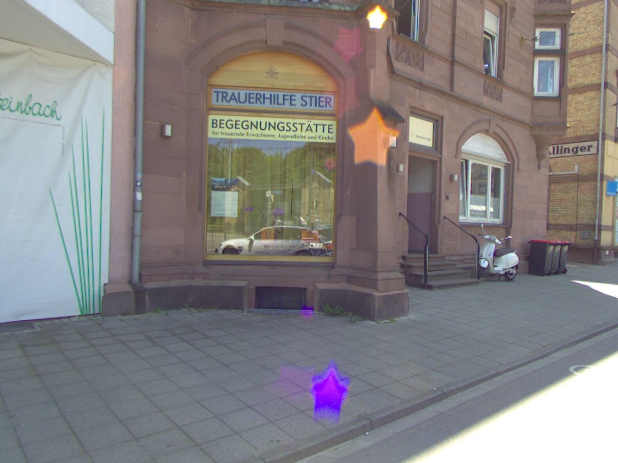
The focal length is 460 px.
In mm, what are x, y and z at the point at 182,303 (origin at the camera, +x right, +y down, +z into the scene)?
(-1870, 1020, 6791)

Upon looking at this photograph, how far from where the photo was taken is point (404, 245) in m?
10.4

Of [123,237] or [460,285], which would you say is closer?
[123,237]

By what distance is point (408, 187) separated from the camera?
12.1 meters

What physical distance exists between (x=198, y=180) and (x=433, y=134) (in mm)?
6539

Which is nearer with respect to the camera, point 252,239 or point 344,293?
point 344,293

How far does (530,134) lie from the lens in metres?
14.3

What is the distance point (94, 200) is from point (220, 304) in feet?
7.36

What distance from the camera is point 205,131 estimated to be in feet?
23.6

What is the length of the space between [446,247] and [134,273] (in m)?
7.77

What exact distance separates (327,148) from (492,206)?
7.70 metres

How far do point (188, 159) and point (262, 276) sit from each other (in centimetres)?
207

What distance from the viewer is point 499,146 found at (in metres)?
13.5

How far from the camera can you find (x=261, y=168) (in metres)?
7.85

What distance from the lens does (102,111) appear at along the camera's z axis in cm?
621

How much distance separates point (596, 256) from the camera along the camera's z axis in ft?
63.9

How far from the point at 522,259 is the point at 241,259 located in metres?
10.1

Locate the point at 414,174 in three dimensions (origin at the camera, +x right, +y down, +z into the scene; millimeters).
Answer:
(2764, -1428, 11987)

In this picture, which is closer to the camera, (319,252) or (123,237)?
(123,237)

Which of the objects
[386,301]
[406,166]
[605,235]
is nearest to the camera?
[386,301]

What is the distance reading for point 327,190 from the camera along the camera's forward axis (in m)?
7.70

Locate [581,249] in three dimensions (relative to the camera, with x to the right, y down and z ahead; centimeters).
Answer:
(1193, 76, 1992)

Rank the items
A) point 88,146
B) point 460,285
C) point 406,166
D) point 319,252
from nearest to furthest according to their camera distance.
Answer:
point 88,146, point 319,252, point 460,285, point 406,166
